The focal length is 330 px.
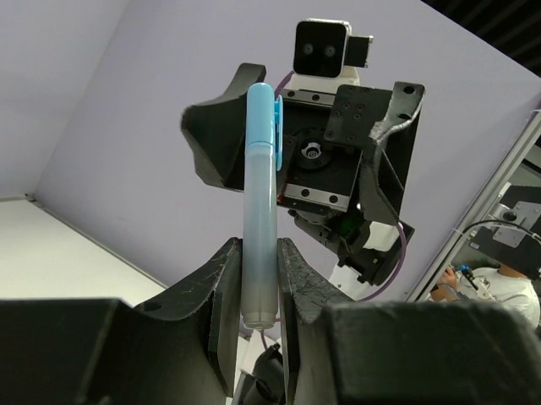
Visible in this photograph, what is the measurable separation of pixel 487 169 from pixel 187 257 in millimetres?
794

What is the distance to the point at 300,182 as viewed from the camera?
24.6 centimetres

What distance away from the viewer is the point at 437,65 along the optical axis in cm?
77.7

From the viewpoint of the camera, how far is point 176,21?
0.834 meters

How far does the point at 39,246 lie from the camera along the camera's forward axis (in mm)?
719

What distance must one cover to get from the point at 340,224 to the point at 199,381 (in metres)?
0.282

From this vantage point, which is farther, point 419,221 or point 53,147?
point 53,147

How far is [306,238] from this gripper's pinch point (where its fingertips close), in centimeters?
70.1

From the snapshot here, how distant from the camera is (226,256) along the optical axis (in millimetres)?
116

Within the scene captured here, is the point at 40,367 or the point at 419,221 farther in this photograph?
the point at 419,221

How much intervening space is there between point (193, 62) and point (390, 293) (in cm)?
78.0

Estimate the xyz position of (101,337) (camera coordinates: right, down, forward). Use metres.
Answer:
(-0.017, 0.013, 0.033)

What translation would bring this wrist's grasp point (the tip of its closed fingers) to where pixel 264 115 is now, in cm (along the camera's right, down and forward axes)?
(0.2, -6.0, 0.7)

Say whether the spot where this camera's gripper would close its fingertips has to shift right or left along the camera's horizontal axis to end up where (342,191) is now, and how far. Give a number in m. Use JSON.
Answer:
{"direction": "right", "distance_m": 0.056}

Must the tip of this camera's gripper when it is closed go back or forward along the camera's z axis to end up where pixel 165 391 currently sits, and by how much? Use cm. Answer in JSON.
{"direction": "back", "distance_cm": 9.9}

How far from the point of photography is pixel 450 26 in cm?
76.4

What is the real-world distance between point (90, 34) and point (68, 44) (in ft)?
0.209

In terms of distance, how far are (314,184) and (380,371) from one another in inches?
8.55

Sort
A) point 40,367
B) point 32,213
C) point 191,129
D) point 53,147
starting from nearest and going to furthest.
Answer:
1. point 40,367
2. point 191,129
3. point 32,213
4. point 53,147

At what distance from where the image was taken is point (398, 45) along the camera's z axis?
2.562ft

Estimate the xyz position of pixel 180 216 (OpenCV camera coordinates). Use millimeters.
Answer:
(-249, 25, 892)

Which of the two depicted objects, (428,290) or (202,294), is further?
(428,290)

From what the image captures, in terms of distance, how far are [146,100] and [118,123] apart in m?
0.100

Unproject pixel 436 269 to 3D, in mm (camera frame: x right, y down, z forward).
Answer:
(409, 156, 821)

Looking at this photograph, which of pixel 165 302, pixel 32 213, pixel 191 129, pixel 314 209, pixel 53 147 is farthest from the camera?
pixel 53 147

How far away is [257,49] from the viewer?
81.9cm

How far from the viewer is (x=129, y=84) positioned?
2.841 ft
